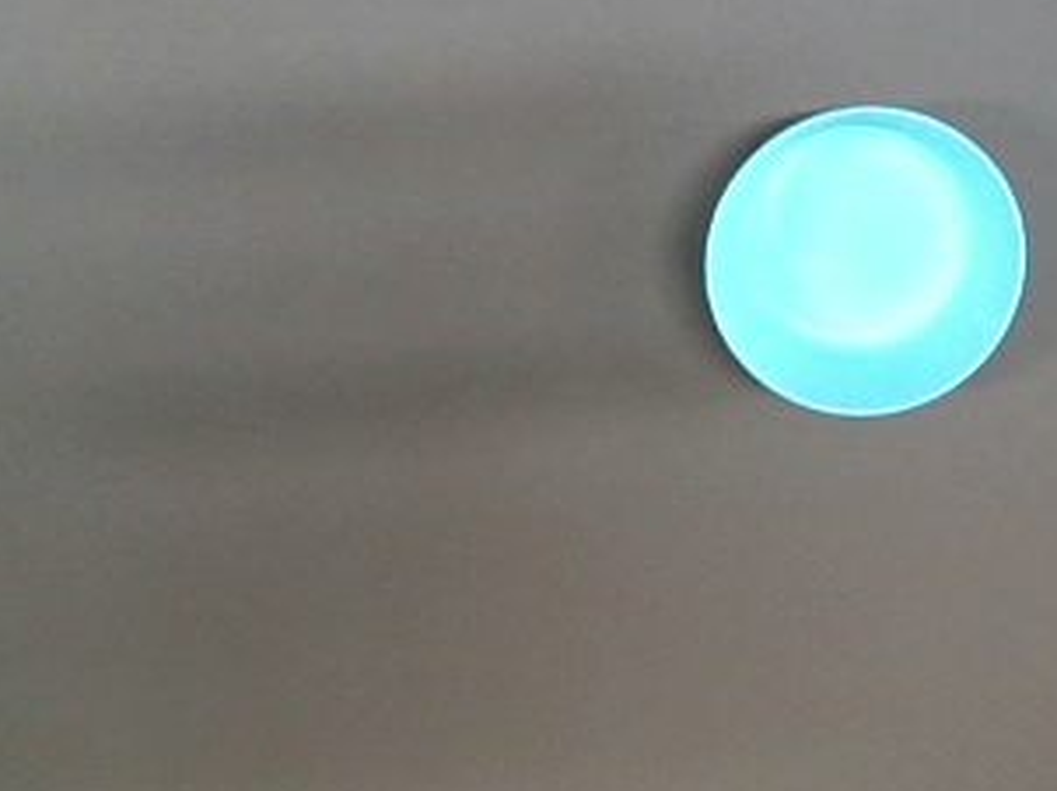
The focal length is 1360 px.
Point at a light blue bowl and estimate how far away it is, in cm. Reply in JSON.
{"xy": [866, 239], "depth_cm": 55.1}
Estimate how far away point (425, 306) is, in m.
0.571
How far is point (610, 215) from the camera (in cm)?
55.5
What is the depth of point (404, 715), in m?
0.638
